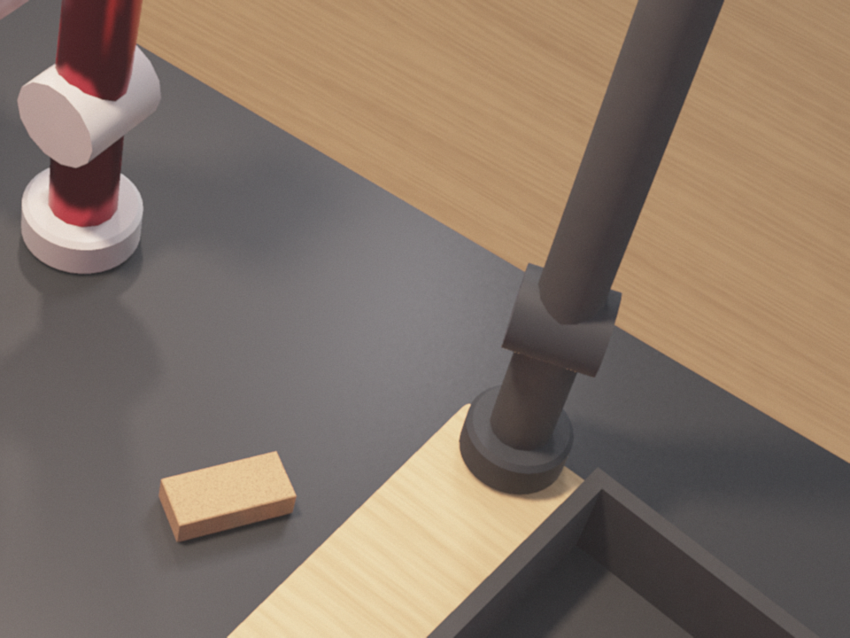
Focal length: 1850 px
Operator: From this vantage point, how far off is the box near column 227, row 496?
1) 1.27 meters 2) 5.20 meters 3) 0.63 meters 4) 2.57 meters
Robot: 1)
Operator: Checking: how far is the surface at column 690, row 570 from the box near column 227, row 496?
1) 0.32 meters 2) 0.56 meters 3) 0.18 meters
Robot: 1)
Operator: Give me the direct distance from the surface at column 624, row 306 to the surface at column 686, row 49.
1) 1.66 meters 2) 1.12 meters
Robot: 1)
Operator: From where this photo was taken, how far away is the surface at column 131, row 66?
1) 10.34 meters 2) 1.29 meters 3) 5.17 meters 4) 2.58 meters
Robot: 2)
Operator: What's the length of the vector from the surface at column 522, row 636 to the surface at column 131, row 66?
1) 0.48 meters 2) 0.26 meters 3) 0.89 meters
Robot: 1)
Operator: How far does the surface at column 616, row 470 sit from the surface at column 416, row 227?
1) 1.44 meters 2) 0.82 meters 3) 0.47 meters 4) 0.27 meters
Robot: 4)
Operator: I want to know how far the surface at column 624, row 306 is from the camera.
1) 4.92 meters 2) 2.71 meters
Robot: 2)
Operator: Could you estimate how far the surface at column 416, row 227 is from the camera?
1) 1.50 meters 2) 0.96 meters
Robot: 1)
